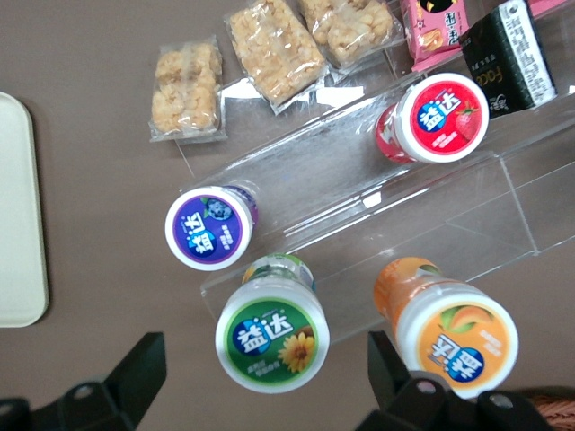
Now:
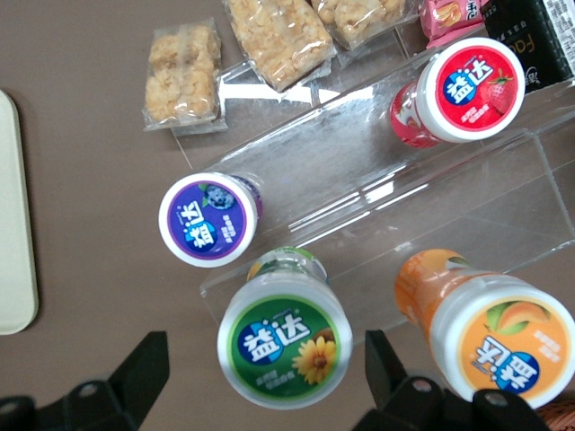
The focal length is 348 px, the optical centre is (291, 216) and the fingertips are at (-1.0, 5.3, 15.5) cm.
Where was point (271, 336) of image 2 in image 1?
[260, 332]
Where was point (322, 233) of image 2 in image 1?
[312, 240]
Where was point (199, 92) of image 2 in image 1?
[201, 107]
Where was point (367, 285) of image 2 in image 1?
[351, 288]
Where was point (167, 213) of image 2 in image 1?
[173, 222]
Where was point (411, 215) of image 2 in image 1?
[391, 225]
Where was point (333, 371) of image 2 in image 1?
[312, 361]
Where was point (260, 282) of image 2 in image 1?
[253, 286]
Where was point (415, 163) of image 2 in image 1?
[397, 178]
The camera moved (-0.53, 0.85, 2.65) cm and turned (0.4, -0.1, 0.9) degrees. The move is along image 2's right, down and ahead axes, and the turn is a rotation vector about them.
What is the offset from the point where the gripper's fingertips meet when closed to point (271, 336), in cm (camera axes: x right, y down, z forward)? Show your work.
Same point in image 1: (260, 332)
Lens distortion: small
Corrected for the turn = (260, 332) rotated by (-0.4, 0.1, -0.9) degrees = (262, 335)
Disparity in x = 262 − 271 = -9 px, too small to triangulate
Depth ≈ 13.6 cm
Right of the camera = (x − centre x) × depth / focal length = (271 − 291) × 13.6 / 348 = -0.8 cm
Down from the camera = (y − centre y) × depth / focal length = (336 − 216) × 13.6 / 348 = 4.7 cm
From the fingertips = (right, down, depth) − fingertips = (-0.8, 4.7, 13.6) − (-1.0, 5.3, 15.5) = (0.2, -0.6, -1.9) cm
Between the fingers? yes
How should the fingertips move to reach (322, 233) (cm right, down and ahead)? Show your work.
Same point in image 1: (312, 240)
Lens distortion: small
Corrected for the turn = (312, 240) rotated by (-0.4, 0.1, -0.9) degrees = (313, 242)
Disparity in x = 313 − 322 = -9 px, too small to triangulate
Depth ≈ 22.4 cm
Right of the camera = (x − centre x) × depth / focal length = (322 − 291) × 22.4 / 348 = 2.0 cm
Down from the camera = (y − centre y) × depth / focal length = (233 − 216) × 22.4 / 348 = 1.1 cm
From the fingertips = (right, down, depth) − fingertips = (2.0, 1.1, 22.4) − (-1.0, 5.3, 15.5) = (3.0, -4.2, 6.9) cm
Between the fingers? no
